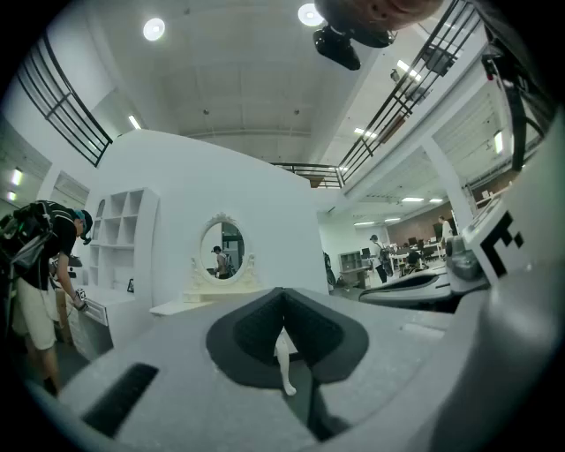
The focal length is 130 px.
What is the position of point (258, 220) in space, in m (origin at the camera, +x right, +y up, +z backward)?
(-0.242, 0.032, -1.348)

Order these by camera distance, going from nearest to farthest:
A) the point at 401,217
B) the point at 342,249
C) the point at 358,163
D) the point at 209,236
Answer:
1. the point at 209,236
2. the point at 358,163
3. the point at 342,249
4. the point at 401,217

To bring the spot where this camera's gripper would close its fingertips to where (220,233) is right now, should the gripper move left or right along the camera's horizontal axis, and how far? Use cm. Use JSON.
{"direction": "left", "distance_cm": 62.9}

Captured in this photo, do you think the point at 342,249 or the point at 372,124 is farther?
the point at 342,249

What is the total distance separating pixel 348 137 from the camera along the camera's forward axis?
414.9 centimetres

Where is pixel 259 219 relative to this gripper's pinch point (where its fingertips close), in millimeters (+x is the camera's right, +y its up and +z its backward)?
(-242, 95, -1243)

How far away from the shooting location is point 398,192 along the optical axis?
10.612 ft

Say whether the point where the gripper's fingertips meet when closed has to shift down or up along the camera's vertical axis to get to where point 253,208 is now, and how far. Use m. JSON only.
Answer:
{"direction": "up", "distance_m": 0.207}

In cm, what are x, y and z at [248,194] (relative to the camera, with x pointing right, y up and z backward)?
(-36.5, 31.5, -141.8)

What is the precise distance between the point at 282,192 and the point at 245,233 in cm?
61.7

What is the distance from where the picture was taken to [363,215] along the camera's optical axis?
4622 millimetres

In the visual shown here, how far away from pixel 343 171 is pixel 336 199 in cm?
102.4

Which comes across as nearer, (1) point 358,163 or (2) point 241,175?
(2) point 241,175

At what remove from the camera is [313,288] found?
48.42 inches

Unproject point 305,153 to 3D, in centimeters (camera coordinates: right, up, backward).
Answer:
(103.5, 303.2, -530.6)

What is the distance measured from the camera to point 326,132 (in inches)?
153.98

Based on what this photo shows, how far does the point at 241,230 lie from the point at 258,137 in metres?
4.649

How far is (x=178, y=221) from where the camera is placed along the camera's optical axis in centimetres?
121.3

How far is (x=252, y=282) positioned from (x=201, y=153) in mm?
1706

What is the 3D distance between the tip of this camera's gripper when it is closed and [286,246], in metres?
1.220

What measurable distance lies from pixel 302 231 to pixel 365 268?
3763mm

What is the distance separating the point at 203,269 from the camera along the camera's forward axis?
1.104m

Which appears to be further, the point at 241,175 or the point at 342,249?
the point at 342,249

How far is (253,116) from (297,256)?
4.696 meters

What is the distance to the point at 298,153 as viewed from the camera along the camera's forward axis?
5.312 m

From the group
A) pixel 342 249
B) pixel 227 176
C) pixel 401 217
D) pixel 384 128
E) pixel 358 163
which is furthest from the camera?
pixel 401 217

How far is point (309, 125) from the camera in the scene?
419.7cm
